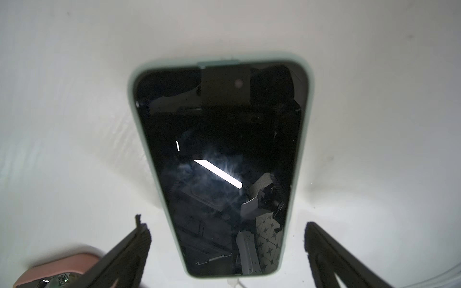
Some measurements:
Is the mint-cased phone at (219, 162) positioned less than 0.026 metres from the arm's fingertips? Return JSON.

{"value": false}

